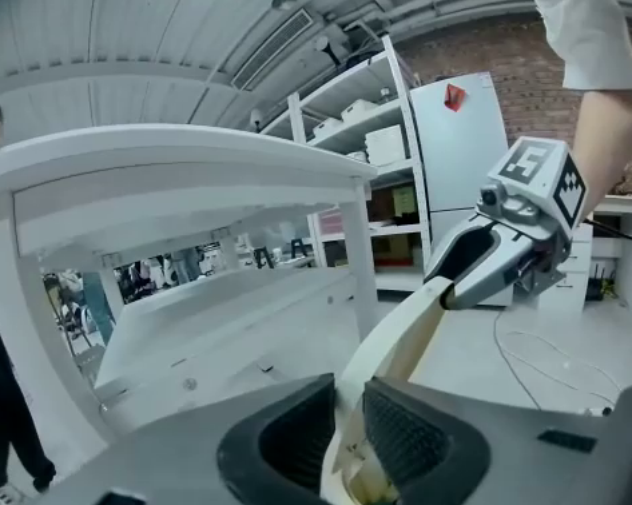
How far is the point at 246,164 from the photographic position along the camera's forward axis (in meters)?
0.227

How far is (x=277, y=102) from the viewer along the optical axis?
2663mm

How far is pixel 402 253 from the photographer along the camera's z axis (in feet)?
6.261

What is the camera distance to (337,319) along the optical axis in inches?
59.05

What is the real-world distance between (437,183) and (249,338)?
1380mm

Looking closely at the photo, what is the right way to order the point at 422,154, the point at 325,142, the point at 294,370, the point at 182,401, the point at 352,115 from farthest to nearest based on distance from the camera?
the point at 325,142, the point at 352,115, the point at 422,154, the point at 294,370, the point at 182,401

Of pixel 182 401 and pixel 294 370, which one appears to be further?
pixel 294 370

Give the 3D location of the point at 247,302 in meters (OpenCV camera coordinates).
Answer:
(-0.121, 0.086, 0.343)

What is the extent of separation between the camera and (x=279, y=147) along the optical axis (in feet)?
0.754

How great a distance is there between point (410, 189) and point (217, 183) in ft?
5.229

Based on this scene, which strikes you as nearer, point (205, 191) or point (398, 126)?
point (205, 191)

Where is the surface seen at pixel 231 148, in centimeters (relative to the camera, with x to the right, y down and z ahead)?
(-8.5, -10.3, 18.8)

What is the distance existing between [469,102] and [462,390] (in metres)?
1.587

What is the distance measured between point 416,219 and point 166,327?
1452 mm

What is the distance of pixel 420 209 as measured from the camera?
4.015 feet

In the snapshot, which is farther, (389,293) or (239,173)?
(389,293)

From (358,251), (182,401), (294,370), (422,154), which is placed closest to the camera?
(182,401)

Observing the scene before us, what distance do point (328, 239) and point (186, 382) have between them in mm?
1682

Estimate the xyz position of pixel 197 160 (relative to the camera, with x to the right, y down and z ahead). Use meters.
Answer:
(-0.117, -0.090, 0.182)

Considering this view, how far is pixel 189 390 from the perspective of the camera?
7.35 inches

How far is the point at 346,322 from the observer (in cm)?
142.5

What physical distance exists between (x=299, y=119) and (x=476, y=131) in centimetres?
150.2

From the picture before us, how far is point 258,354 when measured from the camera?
26.0 centimetres
